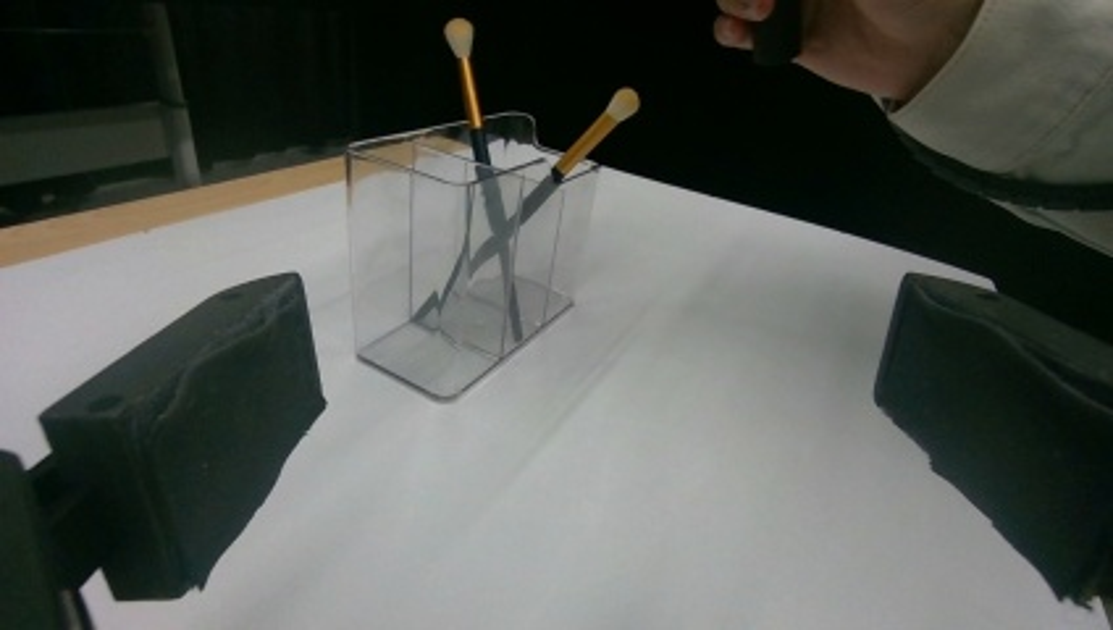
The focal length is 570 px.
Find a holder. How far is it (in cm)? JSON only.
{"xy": [465, 255], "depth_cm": 22.5}
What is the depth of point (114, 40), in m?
1.620
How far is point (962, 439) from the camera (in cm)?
7.0
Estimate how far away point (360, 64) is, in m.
1.353
